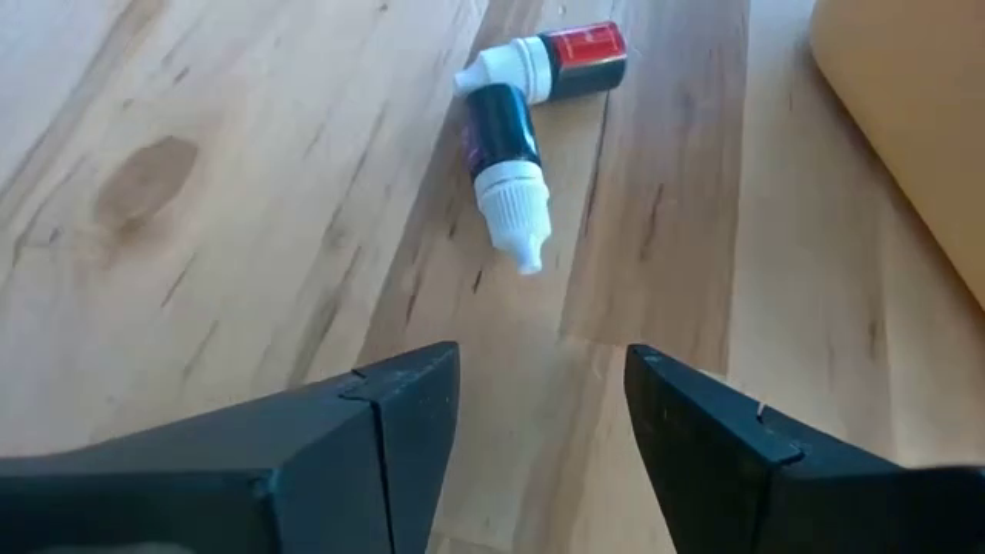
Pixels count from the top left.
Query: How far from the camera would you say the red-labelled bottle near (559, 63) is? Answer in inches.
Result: About 5.3 in.
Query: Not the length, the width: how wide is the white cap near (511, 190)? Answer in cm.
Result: About 1.5 cm.
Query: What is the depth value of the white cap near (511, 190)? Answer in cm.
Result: About 11.8 cm.
